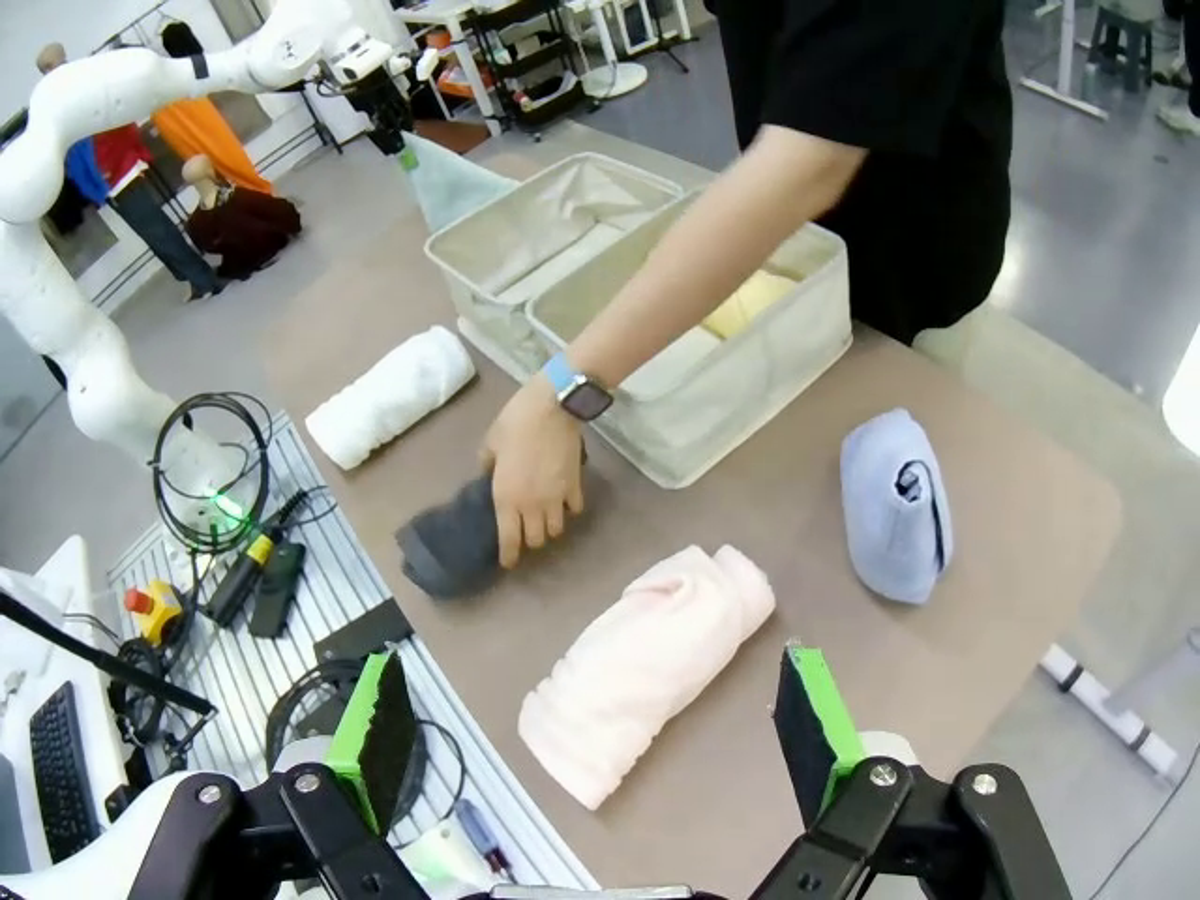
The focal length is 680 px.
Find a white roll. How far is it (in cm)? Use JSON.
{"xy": [426, 370], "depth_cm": 79.0}
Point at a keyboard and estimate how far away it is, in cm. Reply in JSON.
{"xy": [60, 773], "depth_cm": 71.8}
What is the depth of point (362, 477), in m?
0.806
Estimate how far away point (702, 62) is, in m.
3.172
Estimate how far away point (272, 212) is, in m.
3.035
